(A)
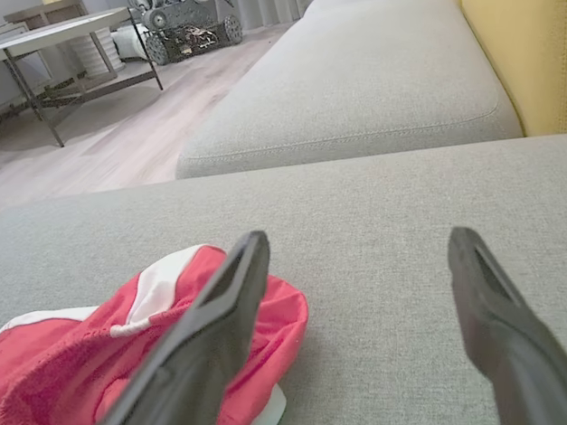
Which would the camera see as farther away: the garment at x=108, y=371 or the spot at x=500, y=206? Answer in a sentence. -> I'd go with the spot at x=500, y=206.
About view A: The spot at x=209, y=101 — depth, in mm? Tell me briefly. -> Depth: 2248 mm.
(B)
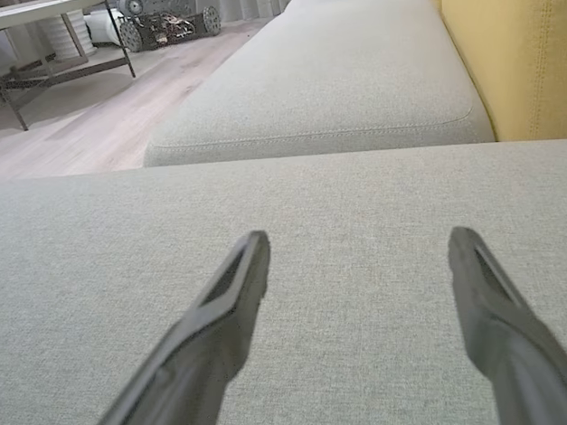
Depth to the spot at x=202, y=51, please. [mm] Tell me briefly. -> Close to 2916 mm.
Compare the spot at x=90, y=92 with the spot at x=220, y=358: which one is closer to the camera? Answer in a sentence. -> The spot at x=220, y=358 is closer.
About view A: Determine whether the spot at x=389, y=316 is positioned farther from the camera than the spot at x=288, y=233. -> No
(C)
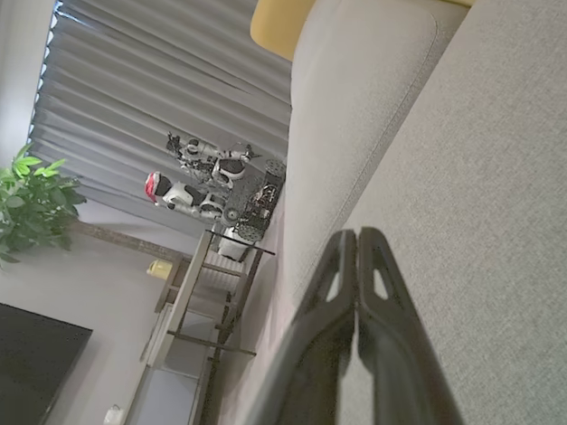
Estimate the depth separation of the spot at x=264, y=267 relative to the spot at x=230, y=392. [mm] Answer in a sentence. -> My estimate is 407 mm.
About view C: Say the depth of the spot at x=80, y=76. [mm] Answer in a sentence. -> Its depth is about 3909 mm.
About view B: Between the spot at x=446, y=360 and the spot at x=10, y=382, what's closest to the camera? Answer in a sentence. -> That would be the spot at x=446, y=360.
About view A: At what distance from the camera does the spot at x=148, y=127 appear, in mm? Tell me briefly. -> Somewhere near 2112 mm.
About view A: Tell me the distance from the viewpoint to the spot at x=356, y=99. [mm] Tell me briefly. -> Roughly 692 mm from the viewpoint.
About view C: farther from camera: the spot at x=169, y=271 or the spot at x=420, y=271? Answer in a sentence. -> The spot at x=169, y=271 lies farther out.
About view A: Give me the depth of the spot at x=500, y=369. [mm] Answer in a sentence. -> Its depth is about 72 mm.
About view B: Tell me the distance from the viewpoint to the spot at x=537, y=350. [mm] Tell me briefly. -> About 69 mm.
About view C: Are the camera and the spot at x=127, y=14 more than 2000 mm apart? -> Yes
